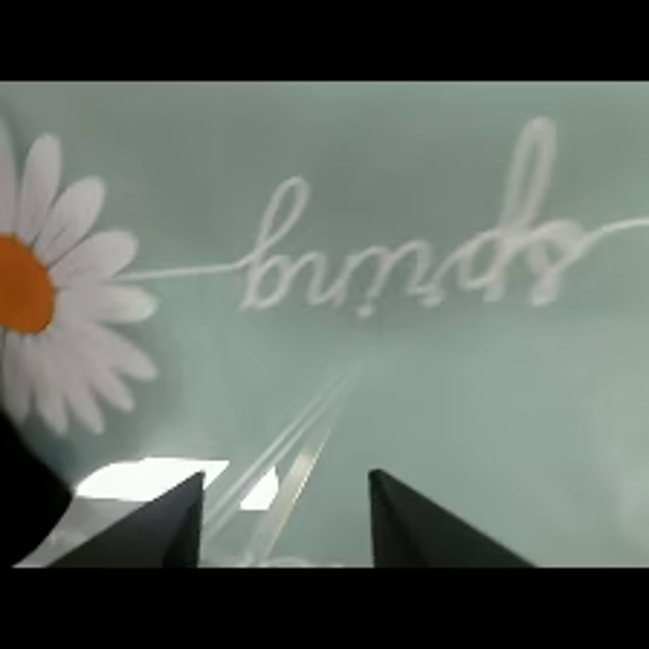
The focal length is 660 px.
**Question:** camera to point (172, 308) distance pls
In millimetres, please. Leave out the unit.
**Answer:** 225

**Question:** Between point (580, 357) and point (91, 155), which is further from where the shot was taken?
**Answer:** point (91, 155)

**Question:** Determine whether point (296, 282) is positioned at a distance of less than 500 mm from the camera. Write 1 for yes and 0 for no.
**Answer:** 1

